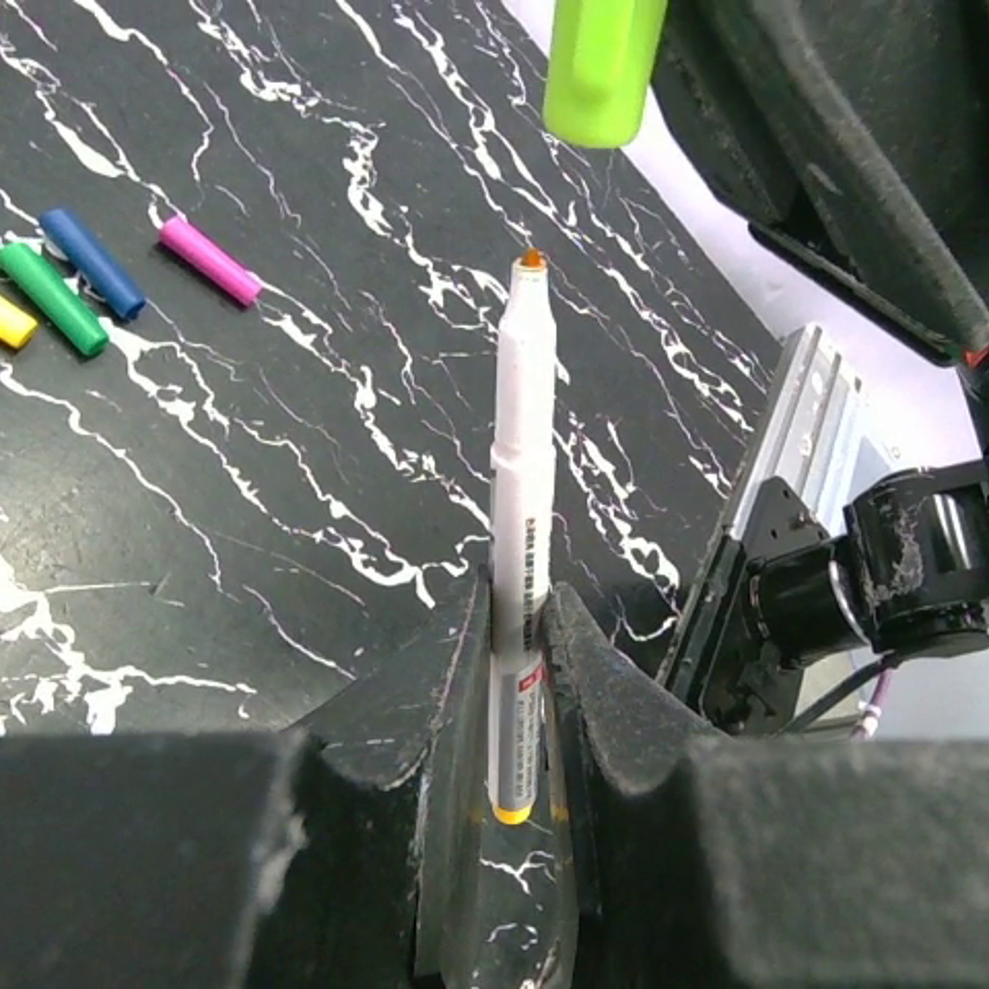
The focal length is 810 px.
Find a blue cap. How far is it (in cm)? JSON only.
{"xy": [93, 262], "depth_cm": 28.2}
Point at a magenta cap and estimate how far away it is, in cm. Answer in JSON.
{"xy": [213, 260], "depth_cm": 31.5}
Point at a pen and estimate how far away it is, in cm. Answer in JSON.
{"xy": [522, 472], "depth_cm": 12.2}
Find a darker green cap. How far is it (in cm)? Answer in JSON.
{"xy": [50, 299], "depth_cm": 27.0}
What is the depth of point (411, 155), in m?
0.426
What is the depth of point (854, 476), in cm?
62.8
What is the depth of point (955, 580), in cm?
36.7
